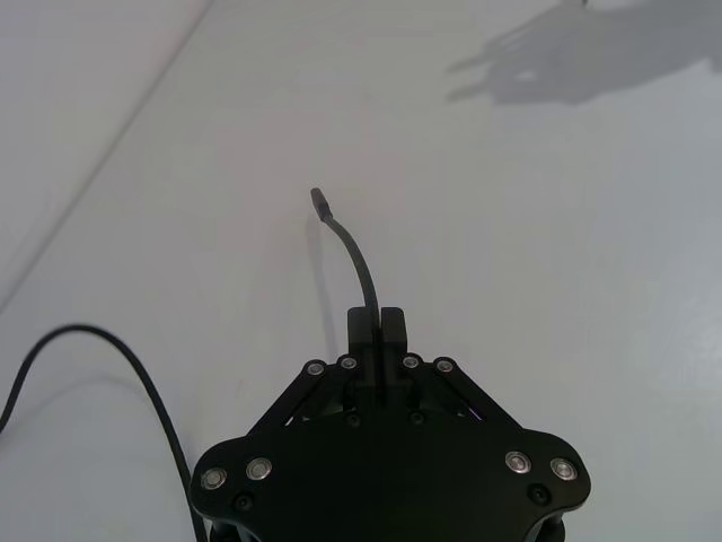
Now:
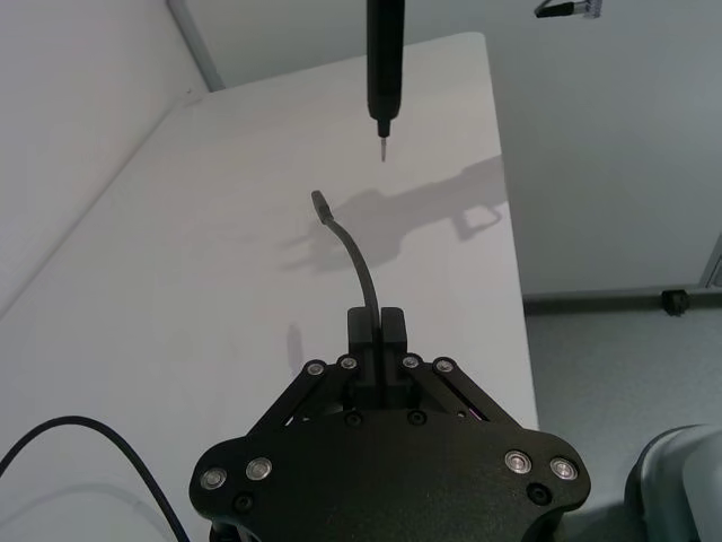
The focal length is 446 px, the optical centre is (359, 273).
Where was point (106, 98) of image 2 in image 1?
out of view
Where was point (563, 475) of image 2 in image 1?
on the gripper
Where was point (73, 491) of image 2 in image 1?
[179, 357]
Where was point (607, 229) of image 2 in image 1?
out of view
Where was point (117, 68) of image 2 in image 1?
out of view
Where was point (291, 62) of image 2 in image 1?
out of view
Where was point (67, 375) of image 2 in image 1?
[166, 236]
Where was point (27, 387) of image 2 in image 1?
[130, 245]
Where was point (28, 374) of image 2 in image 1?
[130, 231]
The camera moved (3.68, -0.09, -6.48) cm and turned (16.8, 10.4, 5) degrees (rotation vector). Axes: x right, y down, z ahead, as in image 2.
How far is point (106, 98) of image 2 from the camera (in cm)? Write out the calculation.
Match in image 1: out of view, so can't triangulate
Depth by eye ≈ 69.3 cm
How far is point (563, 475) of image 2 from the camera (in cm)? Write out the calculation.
Match in image 1: it moves with the camera, so can't triangulate
Depth by eye ≈ 10.4 cm
